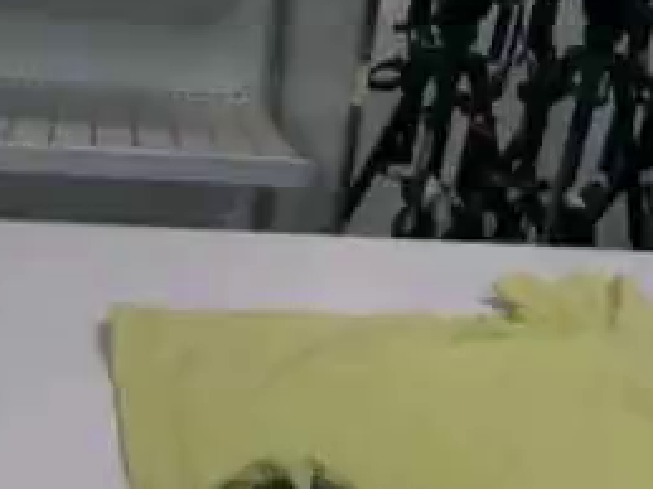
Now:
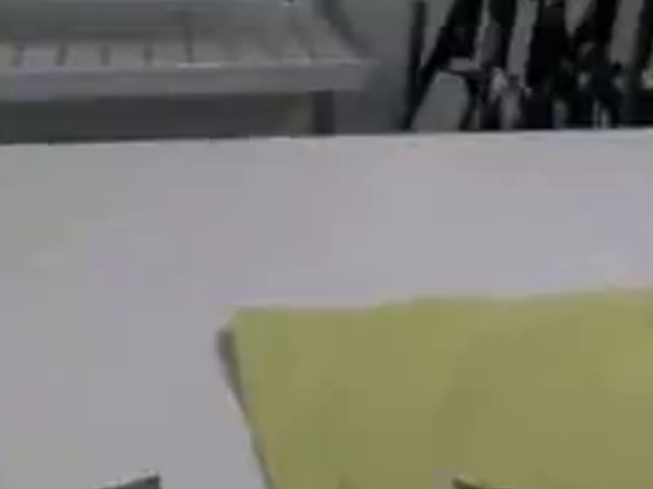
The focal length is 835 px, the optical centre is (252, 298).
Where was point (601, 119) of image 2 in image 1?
[528, 233]
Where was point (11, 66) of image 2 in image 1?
out of view
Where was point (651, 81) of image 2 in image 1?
[576, 200]
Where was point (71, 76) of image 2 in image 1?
[15, 151]
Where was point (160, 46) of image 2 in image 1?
[105, 129]
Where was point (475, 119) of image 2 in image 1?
[407, 222]
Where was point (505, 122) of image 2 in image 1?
[438, 227]
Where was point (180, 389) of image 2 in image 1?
[68, 470]
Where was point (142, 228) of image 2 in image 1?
[56, 306]
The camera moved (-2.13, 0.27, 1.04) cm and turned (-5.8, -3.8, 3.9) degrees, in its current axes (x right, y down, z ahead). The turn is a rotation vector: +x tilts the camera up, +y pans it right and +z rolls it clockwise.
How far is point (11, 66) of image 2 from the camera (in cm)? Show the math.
Match in image 1: out of view, so can't triangulate
Estimated depth ~ 107.7 cm
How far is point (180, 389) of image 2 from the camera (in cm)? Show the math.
Match in image 1: (68, 470)
Lens distortion: small
With the camera's turn undone = (68, 470) rotated by (5.8, 3.8, -3.9) degrees = (137, 392)
Disparity in x = 137 - 180 = -43 px
Pixels from centre = 137 - 252 = -115 px
Depth = (focal length * move right - pixels from centre * move ahead) / disparity = (835 * (-2.13) - (-115) * 1.04) / (-43) = (-1778.55 - (-119.6)) / (-43) = -1658.95 / (-43) = 38.6 cm
